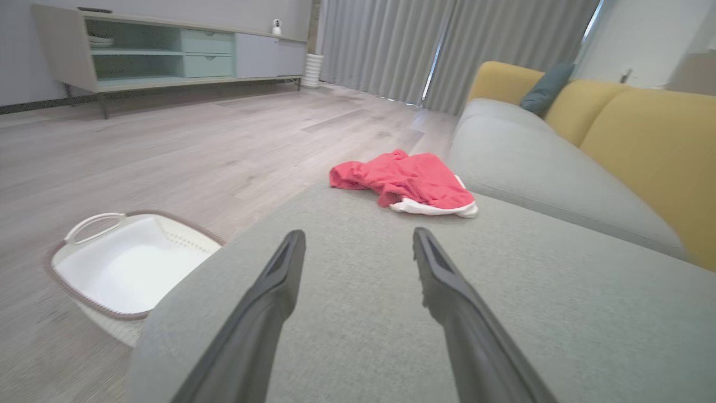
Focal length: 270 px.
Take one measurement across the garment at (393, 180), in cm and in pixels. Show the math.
Physical size ≈ 23.1 cm
Edges: (329, 173), (466, 188)
Apparent size = √((466 − 329)² + (188 − 173)²) = 138 px
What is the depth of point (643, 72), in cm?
156.6
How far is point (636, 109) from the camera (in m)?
1.037
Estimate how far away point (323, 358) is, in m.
0.203
